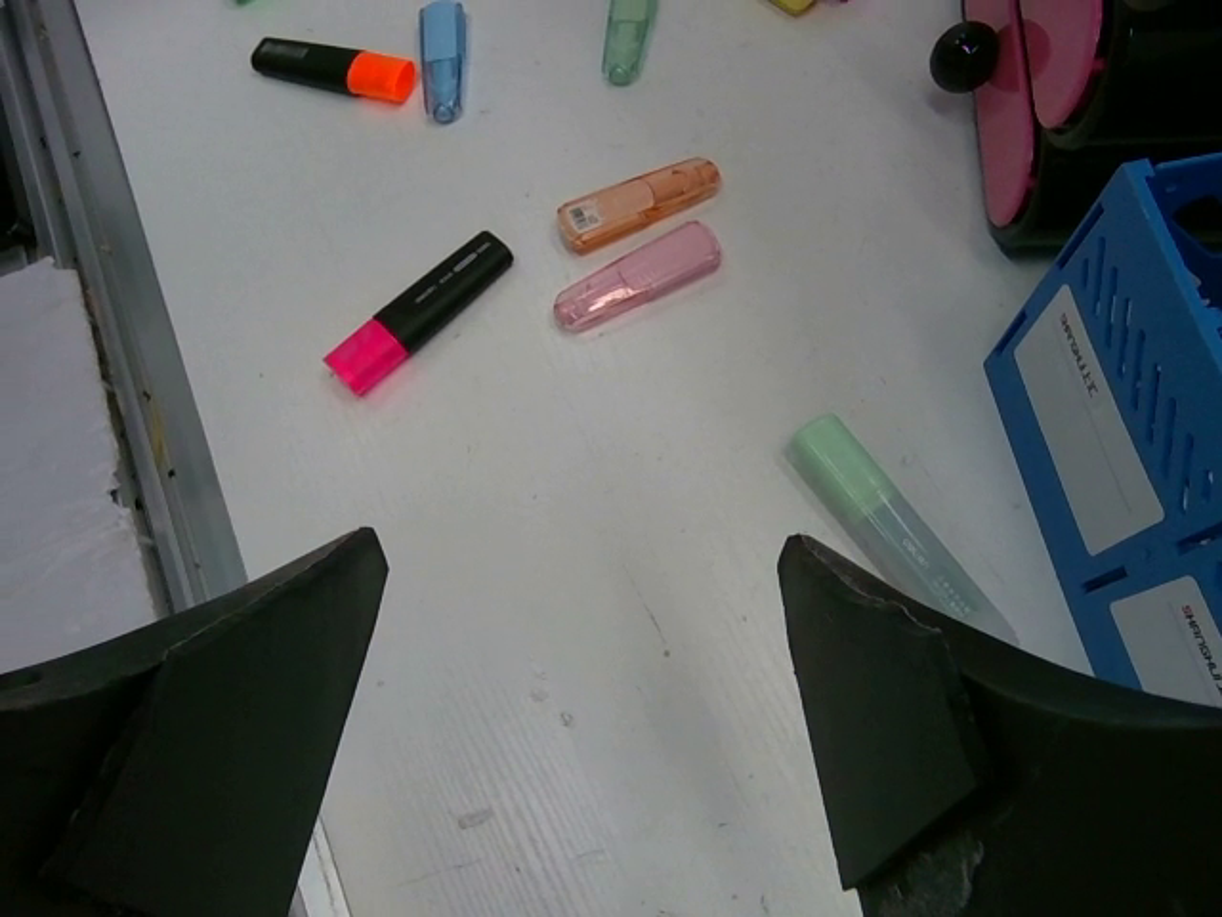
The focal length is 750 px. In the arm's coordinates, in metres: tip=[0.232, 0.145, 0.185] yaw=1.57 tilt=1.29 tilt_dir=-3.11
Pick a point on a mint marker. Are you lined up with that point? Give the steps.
Mint marker: at (896, 526)
Where the gripper would land if it went straight down: (634, 670)
Gap right in the image ≈ 0.106 m
Gap up in the image ≈ 0.053 m
Image right, in the arm's axes = (cos(yaw), sin(yaw)) = (cos(1.57), sin(1.57)) = (0.001, 1.000)
Image up, in the arm's axes = (-sin(yaw), cos(yaw)) = (-1.000, 0.001)
Move = gap right × image right + gap up × image up = 0.106 × (0.001, 1.000) + 0.053 × (-1.000, 0.001) = (-0.053, 0.106) m
Goal = tip + move = (0.232, 0.145) + (-0.053, 0.106) = (0.179, 0.251) m
Length of the move = √((-0.053)² + 0.106²) = 0.119 m
Lined up (within 0.02 m)? 0.119 ≥ 0.02, so no
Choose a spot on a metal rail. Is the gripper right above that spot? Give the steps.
Metal rail: at (115, 344)
Where the gripper would land if it went straight down: (634, 670)
Gap right in the image ≈ -0.287 m
Gap up in the image ≈ 0.176 m
Image right, in the arm's axes = (cos(yaw), sin(yaw)) = (cos(1.57), sin(1.57)) = (0.001, 1.000)
Image up, in the arm's axes = (-sin(yaw), cos(yaw)) = (-1.000, 0.001)
Move = gap right × image right + gap up × image up = -0.287 × (0.001, 1.000) + 0.176 × (-1.000, 0.001) = (-0.176, -0.287) m
Goal = tip + move = (0.232, 0.145) + (-0.176, -0.287) = (0.056, -0.142) m
Length of the move = √((-0.176)² + (-0.287)²) = 0.337 m
Lined up (within 0.02 m)? 0.337 ≥ 0.02, so no
